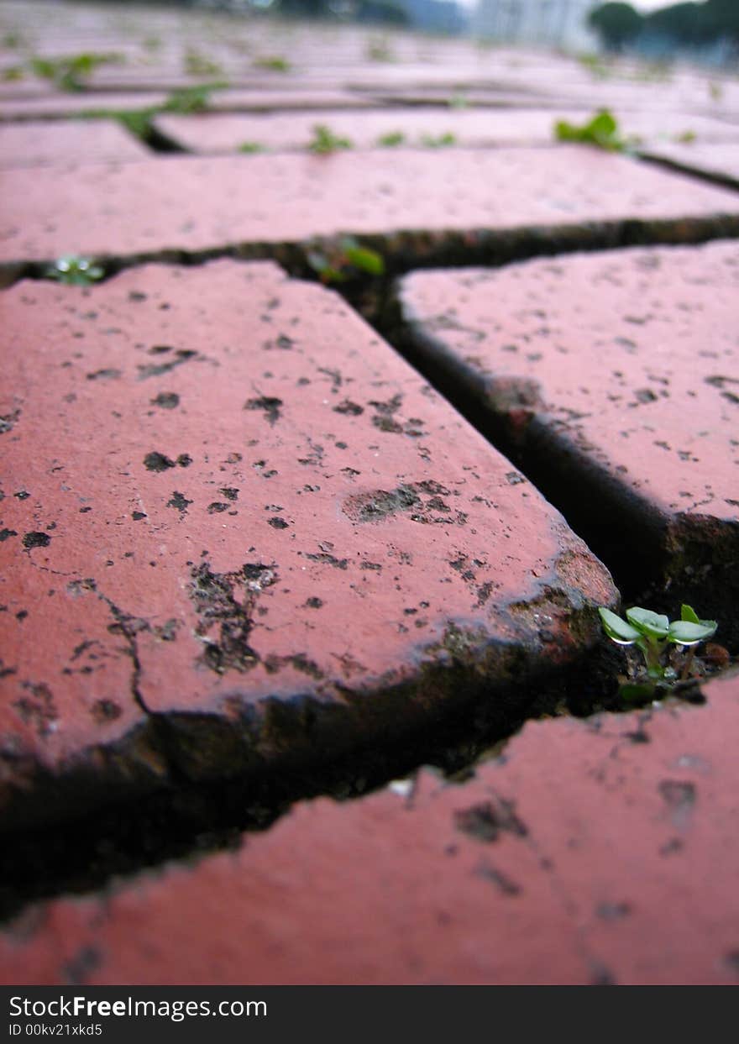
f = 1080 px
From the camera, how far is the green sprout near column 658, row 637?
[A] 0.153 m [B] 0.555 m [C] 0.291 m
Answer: [A]
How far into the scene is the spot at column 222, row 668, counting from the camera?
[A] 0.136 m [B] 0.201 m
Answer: [A]
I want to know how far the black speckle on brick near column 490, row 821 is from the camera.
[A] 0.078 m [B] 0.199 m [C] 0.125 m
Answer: [C]
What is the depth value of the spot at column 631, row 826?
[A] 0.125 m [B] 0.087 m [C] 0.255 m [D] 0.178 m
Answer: [A]
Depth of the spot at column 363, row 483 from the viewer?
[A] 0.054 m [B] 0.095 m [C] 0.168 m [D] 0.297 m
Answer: [C]
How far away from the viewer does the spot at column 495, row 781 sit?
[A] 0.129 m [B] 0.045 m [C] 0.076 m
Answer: [A]
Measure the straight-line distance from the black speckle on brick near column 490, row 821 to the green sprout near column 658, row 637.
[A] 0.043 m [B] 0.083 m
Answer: [A]
